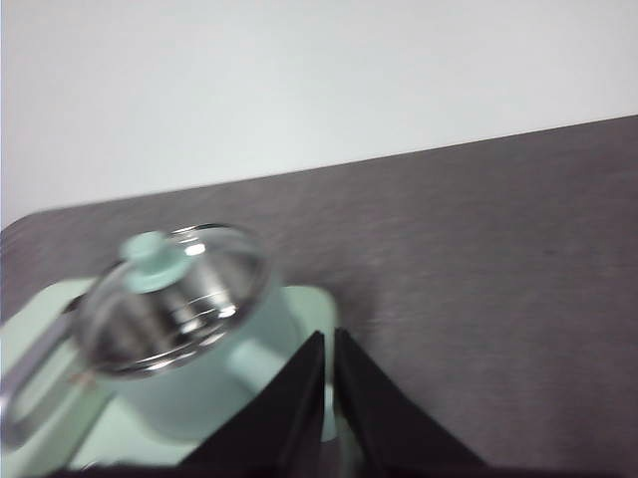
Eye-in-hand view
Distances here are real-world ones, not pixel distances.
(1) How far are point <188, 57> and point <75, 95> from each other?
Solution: ~24.8 centimetres.
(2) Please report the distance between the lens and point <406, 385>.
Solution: ~38.7 centimetres.
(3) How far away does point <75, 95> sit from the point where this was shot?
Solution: ~82.2 centimetres.
